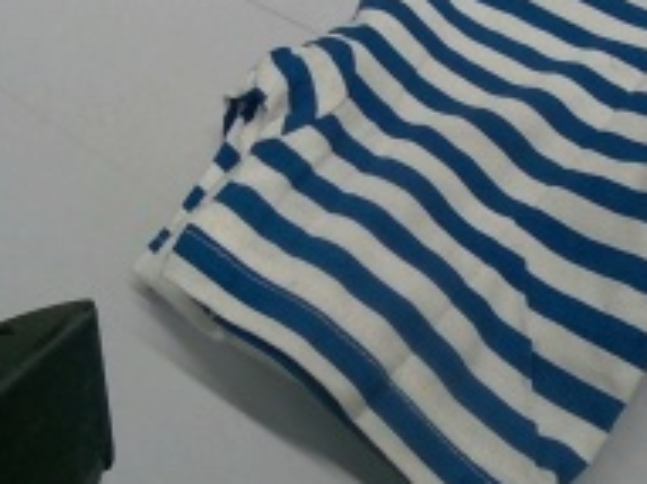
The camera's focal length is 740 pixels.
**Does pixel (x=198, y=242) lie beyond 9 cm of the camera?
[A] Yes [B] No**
[A] Yes

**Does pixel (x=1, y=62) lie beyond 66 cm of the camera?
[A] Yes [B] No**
[B] No

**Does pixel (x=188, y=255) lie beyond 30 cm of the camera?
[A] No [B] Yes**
[A] No

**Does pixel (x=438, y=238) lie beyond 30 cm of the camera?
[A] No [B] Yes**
[A] No

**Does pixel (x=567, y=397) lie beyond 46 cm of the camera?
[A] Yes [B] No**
[B] No

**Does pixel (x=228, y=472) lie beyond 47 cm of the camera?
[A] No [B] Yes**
[A] No

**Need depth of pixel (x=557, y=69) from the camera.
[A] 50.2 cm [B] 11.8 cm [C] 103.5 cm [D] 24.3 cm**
[D] 24.3 cm

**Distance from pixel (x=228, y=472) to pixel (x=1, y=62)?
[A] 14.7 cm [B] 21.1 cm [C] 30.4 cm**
[B] 21.1 cm

